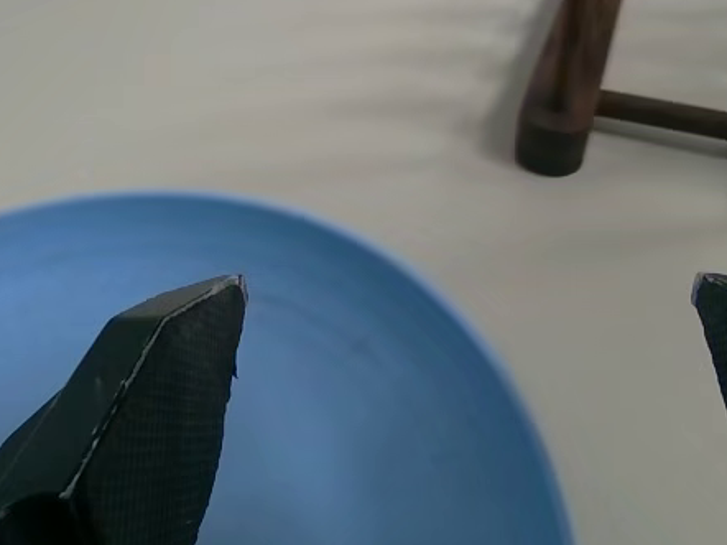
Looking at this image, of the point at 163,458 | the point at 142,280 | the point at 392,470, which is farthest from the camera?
the point at 142,280

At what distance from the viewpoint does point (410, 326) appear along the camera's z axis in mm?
155

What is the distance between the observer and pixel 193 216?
0.18m

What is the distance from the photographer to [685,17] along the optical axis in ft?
0.91

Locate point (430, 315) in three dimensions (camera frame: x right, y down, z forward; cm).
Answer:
(1.6, 1.0, 15.2)

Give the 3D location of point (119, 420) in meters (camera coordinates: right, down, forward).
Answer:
(-0.024, 0.014, 0.066)

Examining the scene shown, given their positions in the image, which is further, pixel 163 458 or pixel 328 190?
pixel 328 190

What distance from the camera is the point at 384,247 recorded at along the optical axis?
0.636ft

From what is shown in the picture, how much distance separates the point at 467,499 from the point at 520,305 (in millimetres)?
61

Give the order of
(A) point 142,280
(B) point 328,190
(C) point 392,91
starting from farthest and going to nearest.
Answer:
1. (C) point 392,91
2. (B) point 328,190
3. (A) point 142,280

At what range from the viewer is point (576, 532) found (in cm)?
13.3

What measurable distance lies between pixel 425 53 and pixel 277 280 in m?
0.14

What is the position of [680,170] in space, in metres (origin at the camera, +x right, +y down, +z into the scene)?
(0.106, -0.034, 0.210)

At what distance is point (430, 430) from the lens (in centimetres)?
14.2

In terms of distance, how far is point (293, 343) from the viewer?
0.16 meters

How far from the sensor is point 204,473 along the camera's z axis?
0.09 meters

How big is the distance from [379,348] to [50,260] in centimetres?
9.2

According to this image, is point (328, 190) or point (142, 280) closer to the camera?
point (142, 280)

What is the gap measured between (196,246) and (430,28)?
158 millimetres

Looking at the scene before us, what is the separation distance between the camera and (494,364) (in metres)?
0.14
